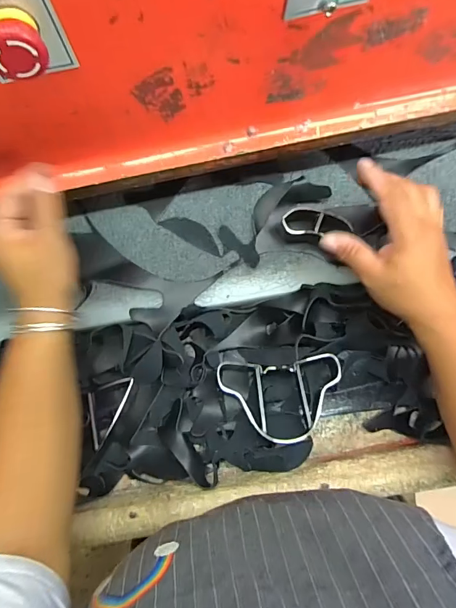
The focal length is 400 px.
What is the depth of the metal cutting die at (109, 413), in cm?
45.6
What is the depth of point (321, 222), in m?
0.426
